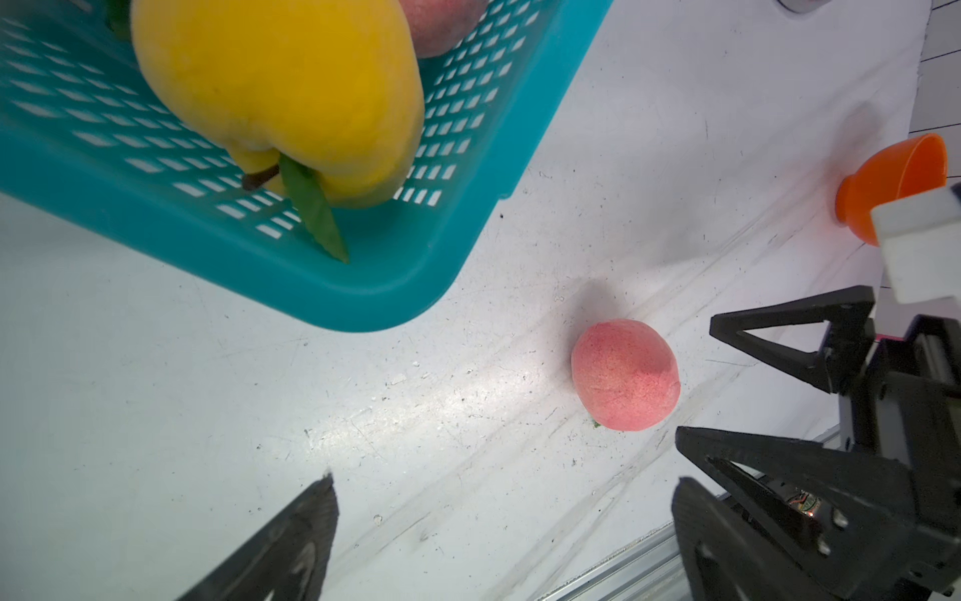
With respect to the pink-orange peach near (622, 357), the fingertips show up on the left side of the frame.
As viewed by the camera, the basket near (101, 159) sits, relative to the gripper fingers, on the left.
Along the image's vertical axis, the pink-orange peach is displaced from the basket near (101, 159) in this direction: down.
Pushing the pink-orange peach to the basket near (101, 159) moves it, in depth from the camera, closer
